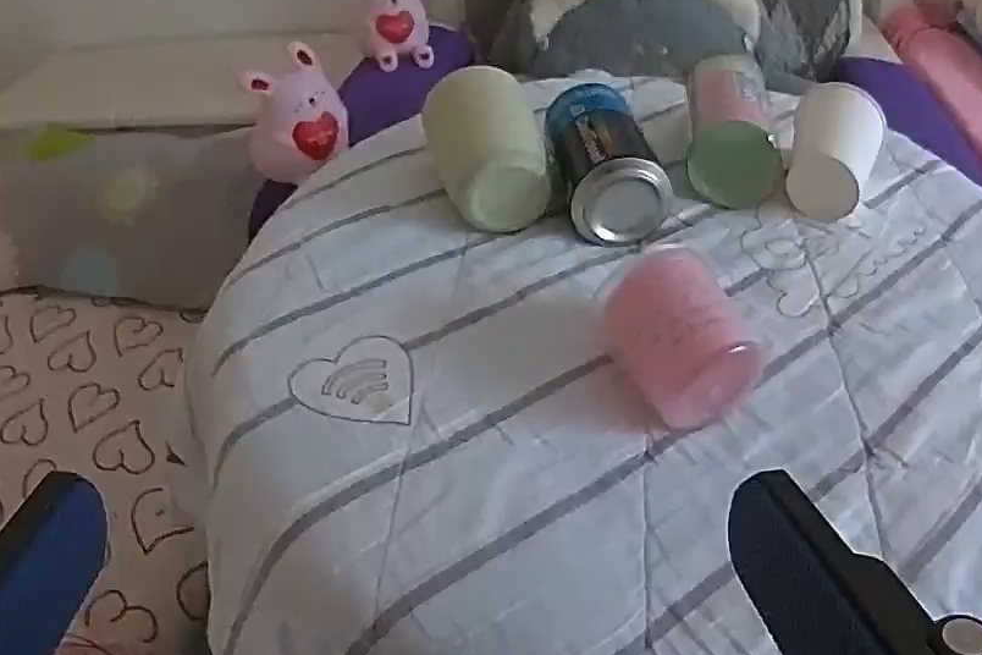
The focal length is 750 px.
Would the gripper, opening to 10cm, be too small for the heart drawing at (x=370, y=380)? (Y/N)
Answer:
N
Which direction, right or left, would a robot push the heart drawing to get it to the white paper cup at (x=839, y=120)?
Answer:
right
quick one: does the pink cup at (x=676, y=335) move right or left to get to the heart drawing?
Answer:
left
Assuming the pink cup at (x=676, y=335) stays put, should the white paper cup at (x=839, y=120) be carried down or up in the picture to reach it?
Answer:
down
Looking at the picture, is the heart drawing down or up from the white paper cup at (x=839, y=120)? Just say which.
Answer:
down
